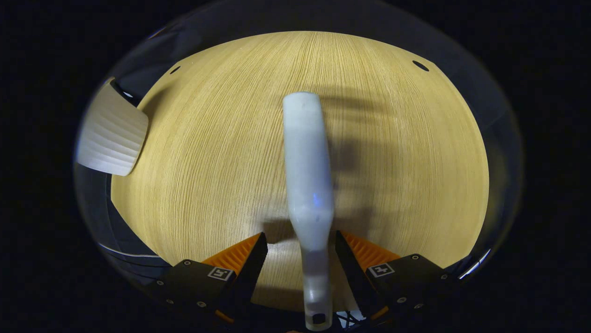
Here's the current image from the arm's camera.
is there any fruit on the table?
no, there isn't any
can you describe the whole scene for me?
a gripper with orange and black fingers is over a light wood-grain table, with a long white object that narrows to a handle-like end between the fingers. a white ribbed object sits at the left edge. everything around the table is dark.
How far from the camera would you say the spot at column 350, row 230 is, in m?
approx. 0.153m
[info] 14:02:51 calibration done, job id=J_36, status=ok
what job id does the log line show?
the job id is J_36.
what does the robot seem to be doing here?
it seems to be reaching for or about to grip an object by its narrow end.
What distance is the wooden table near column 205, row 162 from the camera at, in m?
approx. 0.191m
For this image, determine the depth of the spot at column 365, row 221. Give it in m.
approx. 0.155m
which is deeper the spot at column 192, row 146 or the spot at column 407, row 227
the spot at column 192, row 146
